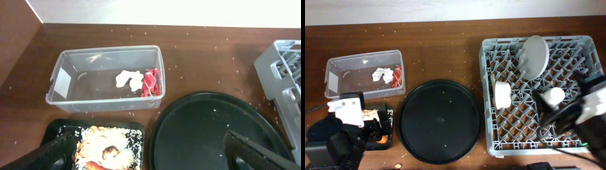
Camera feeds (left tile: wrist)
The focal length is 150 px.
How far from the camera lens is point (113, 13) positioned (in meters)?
0.66

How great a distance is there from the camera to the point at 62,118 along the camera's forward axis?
470 millimetres

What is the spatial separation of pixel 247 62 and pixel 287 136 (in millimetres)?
273

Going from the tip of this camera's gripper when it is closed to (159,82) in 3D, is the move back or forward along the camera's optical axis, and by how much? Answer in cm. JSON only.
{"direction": "forward", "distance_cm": 35.3}

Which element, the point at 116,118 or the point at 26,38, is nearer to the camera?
the point at 116,118

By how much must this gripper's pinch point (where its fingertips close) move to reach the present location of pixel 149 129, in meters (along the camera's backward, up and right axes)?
(-0.352, -0.095, -0.004)

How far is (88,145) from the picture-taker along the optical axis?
1.378ft

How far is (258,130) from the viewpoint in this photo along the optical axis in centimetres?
43.5

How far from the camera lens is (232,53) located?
0.59 m

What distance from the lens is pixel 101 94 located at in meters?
0.51

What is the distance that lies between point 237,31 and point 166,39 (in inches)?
12.48

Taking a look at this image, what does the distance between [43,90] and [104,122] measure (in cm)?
25.7

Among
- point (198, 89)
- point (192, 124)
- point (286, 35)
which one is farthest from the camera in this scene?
point (286, 35)

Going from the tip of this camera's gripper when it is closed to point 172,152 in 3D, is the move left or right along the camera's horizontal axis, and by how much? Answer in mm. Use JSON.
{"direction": "right", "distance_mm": 60}

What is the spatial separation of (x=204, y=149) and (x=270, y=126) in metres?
0.20

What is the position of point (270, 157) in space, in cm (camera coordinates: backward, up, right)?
(-6.2, -2.9, 4.9)

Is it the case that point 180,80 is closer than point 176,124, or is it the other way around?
point 176,124

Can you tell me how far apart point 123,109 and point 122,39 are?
0.32 metres

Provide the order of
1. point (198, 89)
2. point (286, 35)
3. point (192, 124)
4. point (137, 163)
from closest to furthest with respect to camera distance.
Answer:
point (137, 163) → point (192, 124) → point (198, 89) → point (286, 35)

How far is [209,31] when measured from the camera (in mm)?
665

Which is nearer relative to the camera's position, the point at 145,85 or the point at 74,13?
the point at 145,85

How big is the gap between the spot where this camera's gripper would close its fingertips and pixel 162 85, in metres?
0.31

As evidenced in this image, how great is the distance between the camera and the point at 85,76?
21.59 inches

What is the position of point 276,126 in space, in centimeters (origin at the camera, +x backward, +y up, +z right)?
(-43.4, -11.8, 36.1)

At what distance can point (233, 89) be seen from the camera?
0.51 meters

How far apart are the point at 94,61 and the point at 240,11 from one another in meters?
0.61

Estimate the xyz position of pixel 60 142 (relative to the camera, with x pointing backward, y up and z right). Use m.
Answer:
(-0.081, -0.030, -0.048)
